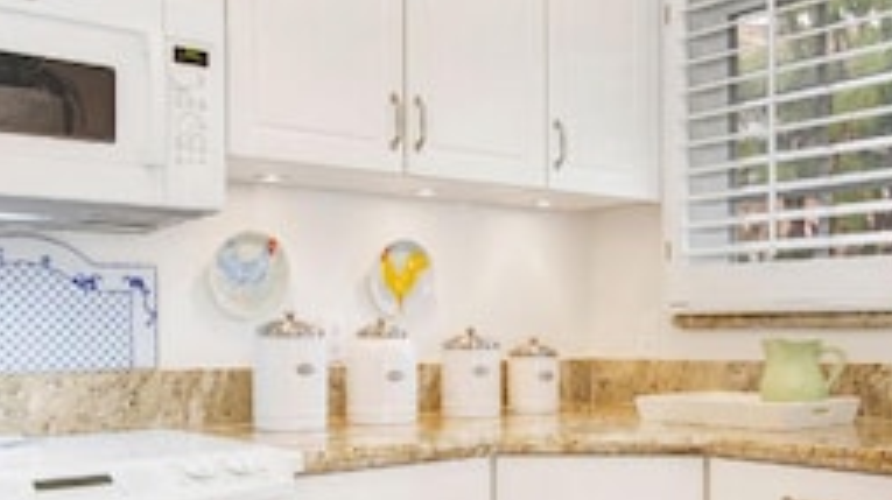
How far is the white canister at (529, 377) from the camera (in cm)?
294.7
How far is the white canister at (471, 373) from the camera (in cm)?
279.1
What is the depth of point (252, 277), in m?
2.648
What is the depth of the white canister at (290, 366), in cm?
243.2
